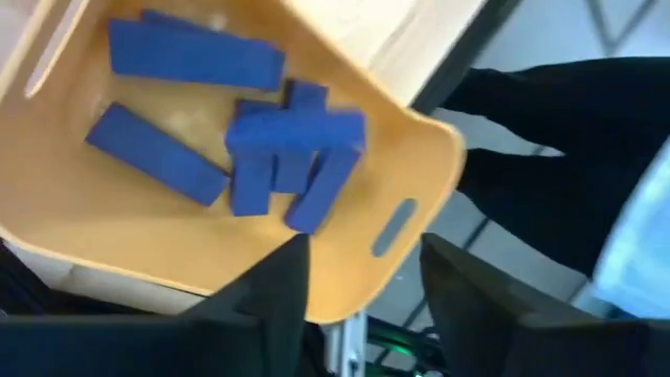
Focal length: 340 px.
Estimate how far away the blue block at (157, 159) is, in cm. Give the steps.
Real span ≈ 2.5 cm
Edges: (148, 174), (171, 137)
Apparent span = √((171 − 148)² + (174 − 137)²) = 44 px
Depth = focal length × real span ÷ apparent span = 340 × 2.5 ÷ 44 = 19.3 cm
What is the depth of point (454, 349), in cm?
8.1
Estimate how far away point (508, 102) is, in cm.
67.4
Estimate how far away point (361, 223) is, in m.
0.249
